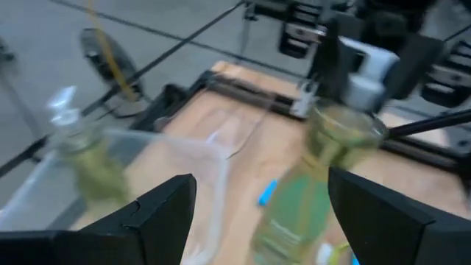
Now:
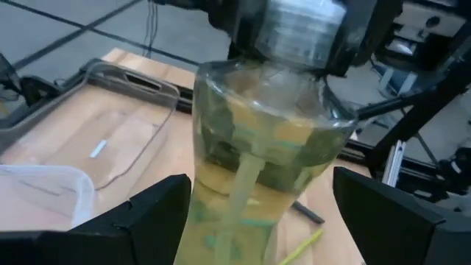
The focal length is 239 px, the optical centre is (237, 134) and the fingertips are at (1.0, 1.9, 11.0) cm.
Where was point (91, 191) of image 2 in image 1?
[223, 159]
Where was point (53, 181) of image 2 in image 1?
[198, 150]
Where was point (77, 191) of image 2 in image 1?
[216, 158]
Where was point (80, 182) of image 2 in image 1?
[217, 152]
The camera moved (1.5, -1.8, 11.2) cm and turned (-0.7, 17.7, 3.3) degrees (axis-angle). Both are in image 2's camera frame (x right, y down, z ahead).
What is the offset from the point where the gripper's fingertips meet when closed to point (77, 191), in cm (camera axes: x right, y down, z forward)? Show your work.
In image 1: (216, 158)
Lens distortion: small
With the camera's turn undone = (216, 158) rotated by (0.7, -17.7, -3.3) degrees = (139, 160)
Disparity in x = 139 - 77 = 62 px
Pixels from centre = 139 - 237 = -98 px
Depth = (focal length * move right - pixels from centre * move ahead) / disparity = (239 * 1.5 - (-98) * 11.2) / 62 = (358.5 - (-1097.6)) / 62 = 1456.1 / 62 = 23.5 cm
Right of the camera ≈ -15.9 cm
Down from the camera ≈ 5.6 cm
Offset = (right, down, depth) - fingertips = (-15.9, 5.6, 23.5) - (1.0, 1.9, 11.0) = (-16.9, 3.7, 12.5) cm
Is that point where the fingertips would close? no
